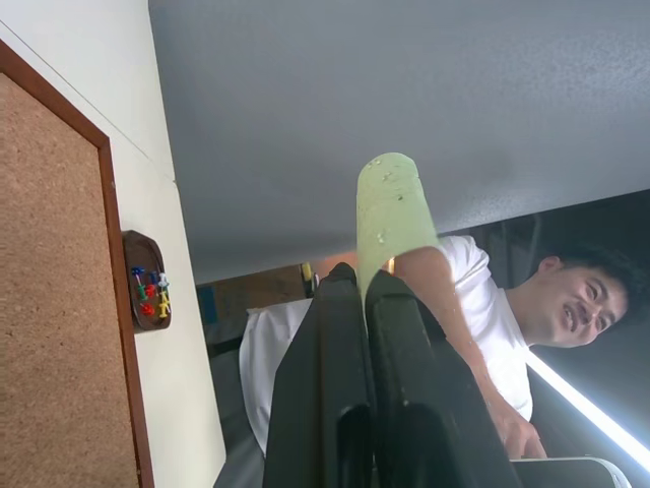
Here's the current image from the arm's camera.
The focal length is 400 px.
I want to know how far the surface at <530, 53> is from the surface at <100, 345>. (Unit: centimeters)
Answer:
The distance is about 88.8 centimeters.
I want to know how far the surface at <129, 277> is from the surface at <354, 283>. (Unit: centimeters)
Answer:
The distance is about 28.6 centimeters.
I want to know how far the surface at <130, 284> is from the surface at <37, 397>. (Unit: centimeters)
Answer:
The distance is about 14.4 centimeters.
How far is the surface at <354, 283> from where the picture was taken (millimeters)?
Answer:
The surface at <354, 283> sits about 86 millimeters away.
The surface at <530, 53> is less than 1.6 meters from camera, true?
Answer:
yep
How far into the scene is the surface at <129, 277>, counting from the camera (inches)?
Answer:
Its depth is about 12.6 inches.
